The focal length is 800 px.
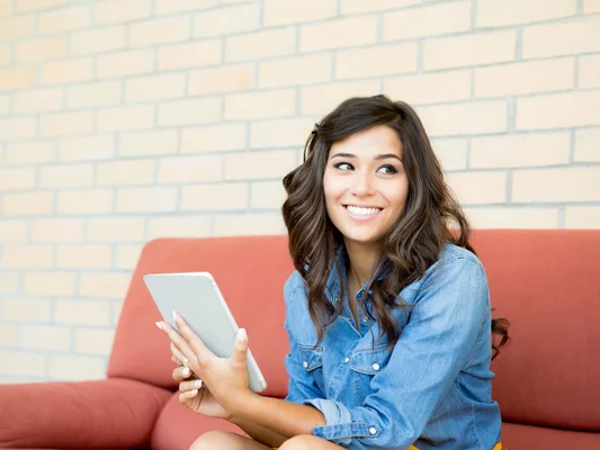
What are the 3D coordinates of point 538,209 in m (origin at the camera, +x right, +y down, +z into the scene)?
(0.60, -0.04, 2.05)

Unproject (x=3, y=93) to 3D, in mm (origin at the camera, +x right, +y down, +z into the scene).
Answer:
(-1144, -507, 3080)

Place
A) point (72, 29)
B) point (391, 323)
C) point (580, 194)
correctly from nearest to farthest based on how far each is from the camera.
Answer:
1. point (391, 323)
2. point (580, 194)
3. point (72, 29)

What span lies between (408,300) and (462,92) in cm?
90

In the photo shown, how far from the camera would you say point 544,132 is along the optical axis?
6.69 ft

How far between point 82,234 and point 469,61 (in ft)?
4.91

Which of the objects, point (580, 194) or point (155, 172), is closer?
point (580, 194)

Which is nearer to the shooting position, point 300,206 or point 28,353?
point 300,206

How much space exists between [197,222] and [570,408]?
1.40m

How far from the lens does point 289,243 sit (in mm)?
1712

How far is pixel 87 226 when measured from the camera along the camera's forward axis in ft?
9.35

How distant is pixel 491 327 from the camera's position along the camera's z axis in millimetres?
1559

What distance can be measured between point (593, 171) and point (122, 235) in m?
1.56

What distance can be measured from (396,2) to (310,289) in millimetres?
1024

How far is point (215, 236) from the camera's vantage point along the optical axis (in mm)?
2423

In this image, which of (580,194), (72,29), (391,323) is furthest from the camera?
(72,29)

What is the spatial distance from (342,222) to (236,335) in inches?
14.0

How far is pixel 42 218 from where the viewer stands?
2.95m

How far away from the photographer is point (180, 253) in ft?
7.32

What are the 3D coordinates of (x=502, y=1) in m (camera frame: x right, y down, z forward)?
(0.53, -0.59, 2.11)

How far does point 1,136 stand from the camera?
3073mm

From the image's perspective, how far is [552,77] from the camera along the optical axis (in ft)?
6.68

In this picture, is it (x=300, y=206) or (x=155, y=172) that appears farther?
(x=155, y=172)
